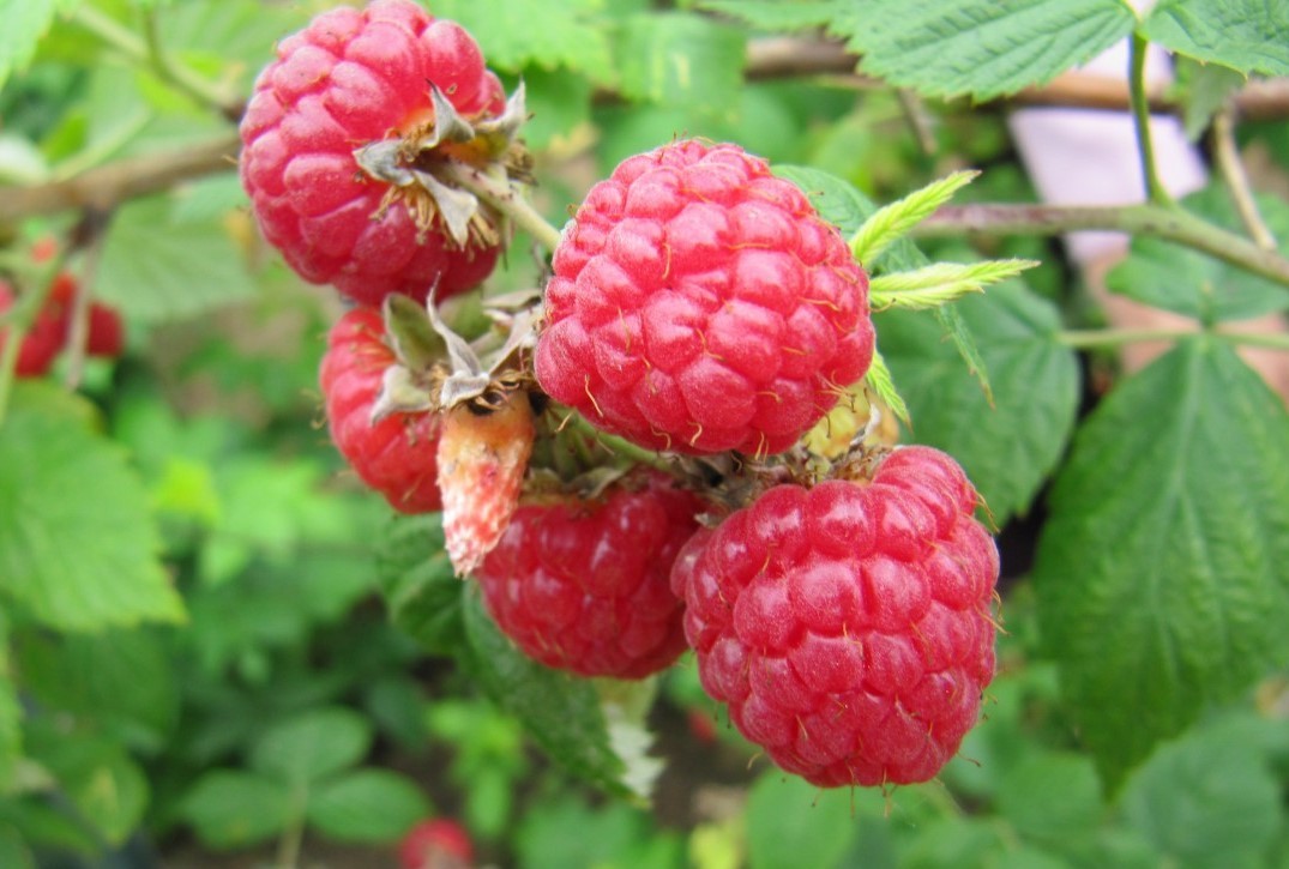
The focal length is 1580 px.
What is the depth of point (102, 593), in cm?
17.2
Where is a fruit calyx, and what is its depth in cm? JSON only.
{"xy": [433, 173], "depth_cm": 10.0}
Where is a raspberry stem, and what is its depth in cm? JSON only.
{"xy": [503, 201], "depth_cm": 9.9}
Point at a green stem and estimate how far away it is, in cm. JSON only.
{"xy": [1145, 122], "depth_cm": 11.9}
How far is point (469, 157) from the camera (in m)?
0.101
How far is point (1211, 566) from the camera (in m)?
0.135
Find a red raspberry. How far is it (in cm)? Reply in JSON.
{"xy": [702, 306], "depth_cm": 8.7}
